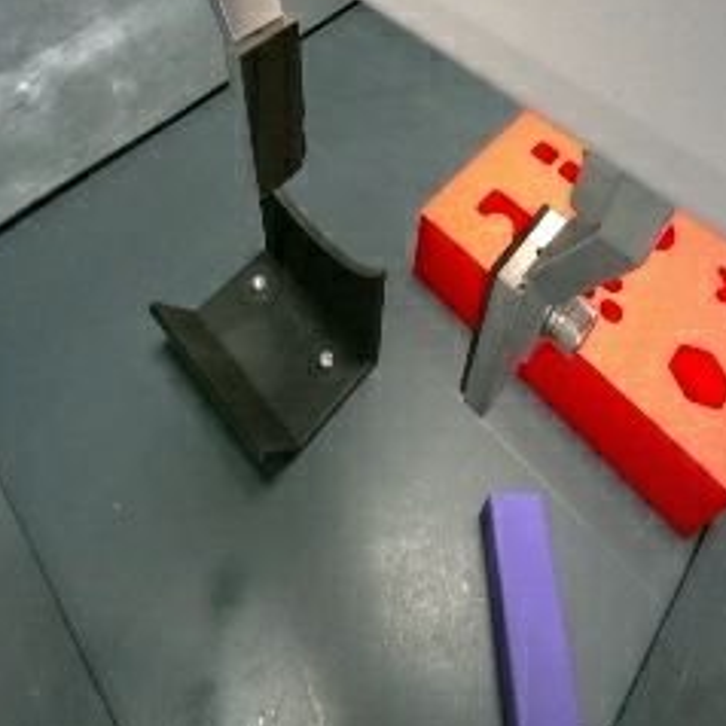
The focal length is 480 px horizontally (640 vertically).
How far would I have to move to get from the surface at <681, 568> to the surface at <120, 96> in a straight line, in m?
0.521
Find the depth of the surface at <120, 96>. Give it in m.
0.428
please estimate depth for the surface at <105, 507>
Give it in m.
0.295
